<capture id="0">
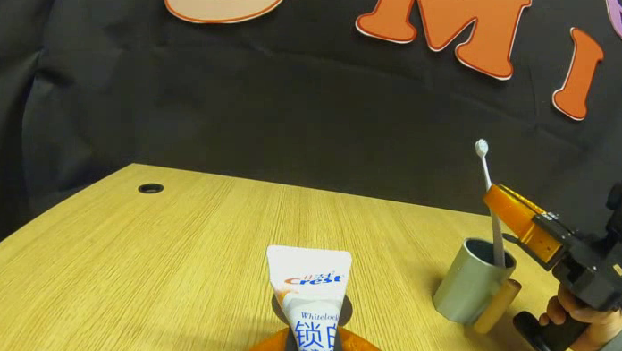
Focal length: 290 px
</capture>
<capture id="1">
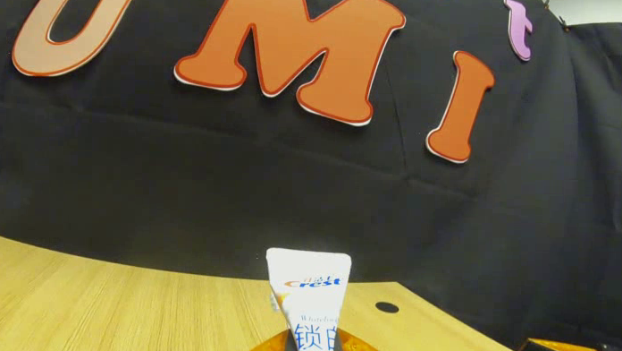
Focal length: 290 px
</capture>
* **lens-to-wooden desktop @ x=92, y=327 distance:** 262 millimeters
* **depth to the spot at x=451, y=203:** 670 millimeters
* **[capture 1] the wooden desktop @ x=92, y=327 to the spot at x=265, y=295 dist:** 353 millimeters
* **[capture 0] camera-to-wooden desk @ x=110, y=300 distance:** 230 millimeters
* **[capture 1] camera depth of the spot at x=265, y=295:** 533 millimeters
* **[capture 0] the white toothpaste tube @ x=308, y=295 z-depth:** 132 millimeters
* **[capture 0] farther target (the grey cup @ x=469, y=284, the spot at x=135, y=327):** The grey cup @ x=469, y=284
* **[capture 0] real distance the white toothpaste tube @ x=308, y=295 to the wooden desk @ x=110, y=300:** 257 millimeters
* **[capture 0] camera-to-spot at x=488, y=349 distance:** 237 millimeters
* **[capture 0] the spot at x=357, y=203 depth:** 660 millimeters
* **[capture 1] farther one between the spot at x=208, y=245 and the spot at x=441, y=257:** The spot at x=441, y=257
